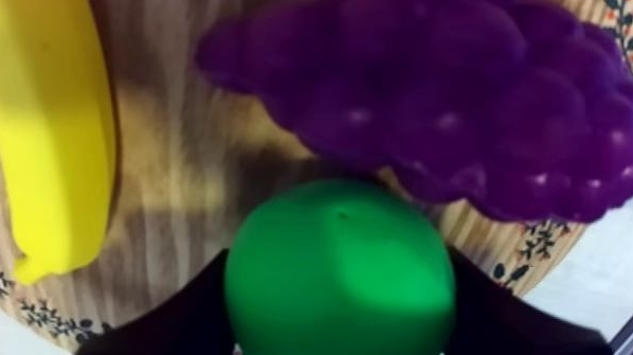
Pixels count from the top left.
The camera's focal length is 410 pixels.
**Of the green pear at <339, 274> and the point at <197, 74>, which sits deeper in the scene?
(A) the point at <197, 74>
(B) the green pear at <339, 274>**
(A) the point at <197, 74>

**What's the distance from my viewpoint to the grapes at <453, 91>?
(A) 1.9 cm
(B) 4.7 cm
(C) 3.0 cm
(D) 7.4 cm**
(D) 7.4 cm

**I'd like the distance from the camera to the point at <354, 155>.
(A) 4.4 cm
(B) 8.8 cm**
(B) 8.8 cm

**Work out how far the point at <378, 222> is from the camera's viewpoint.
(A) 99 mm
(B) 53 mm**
(A) 99 mm

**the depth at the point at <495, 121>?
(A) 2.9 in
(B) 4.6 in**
(A) 2.9 in

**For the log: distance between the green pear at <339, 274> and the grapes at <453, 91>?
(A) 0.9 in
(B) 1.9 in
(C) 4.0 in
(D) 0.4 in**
(B) 1.9 in

